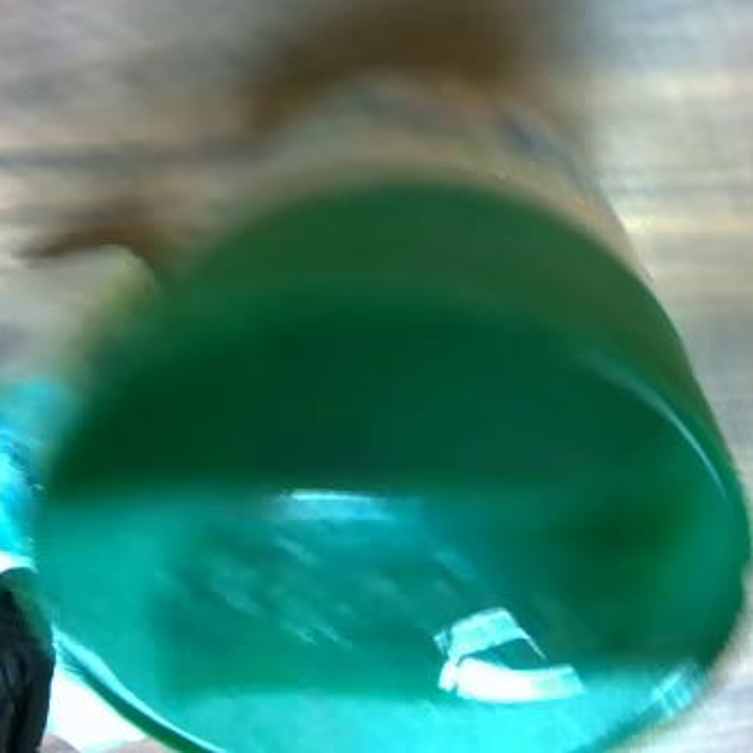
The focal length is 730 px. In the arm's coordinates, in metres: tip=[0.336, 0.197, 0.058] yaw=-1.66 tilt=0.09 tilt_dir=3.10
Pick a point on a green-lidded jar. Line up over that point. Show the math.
Green-lidded jar: pixel (393, 527)
Going straight down, the gripper lands at: (435, 363)
Error right in the picture ≈ -0.003 m
Error up in the picture ≈ 0.027 m (measured in the arm's xy plane; from this camera angle, the point appears below the landing spot)
Picture right, in the arm's axes = (cos(yaw), sin(yaw)) = (cos(-1.66), sin(-1.66)) = (-0.089, -0.996)
Picture up, in the arm's axes = (-sin(yaw), cos(yaw)) = (0.996, -0.089)
Move = error right * picture right + error up * picture up = -0.003 * (-0.089, -0.996) + 0.027 * (0.996, -0.089) = (0.027, 0.001) m
New position = tip + move = (0.336, 0.197) + (0.027, 0.001) = (0.363, 0.198) m
Length of the move = sqrt(0.027^2 + 0.001^2) = 0.027 m
Lined up before moving (within 0.02 m)? 0.027 >= 0.02, so no
